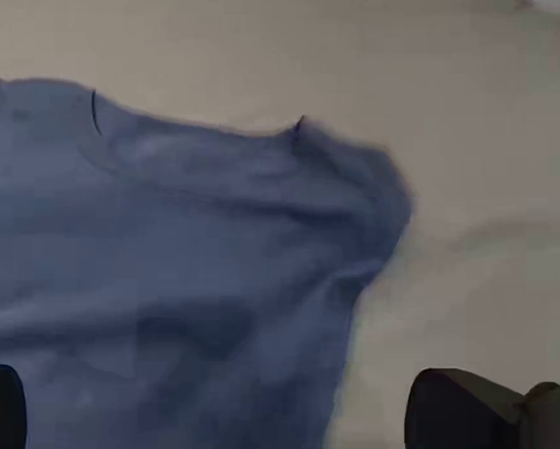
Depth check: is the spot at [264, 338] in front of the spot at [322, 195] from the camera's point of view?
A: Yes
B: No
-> A
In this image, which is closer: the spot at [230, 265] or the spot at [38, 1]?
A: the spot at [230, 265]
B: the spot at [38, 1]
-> A
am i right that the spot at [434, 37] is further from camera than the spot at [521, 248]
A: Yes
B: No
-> A
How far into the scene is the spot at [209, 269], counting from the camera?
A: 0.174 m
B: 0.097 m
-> A
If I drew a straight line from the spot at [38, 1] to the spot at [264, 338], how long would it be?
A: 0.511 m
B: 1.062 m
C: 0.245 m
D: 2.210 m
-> A
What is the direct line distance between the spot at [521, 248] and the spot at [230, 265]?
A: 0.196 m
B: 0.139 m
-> A
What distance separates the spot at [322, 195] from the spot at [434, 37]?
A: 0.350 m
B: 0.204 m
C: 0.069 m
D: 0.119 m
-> A
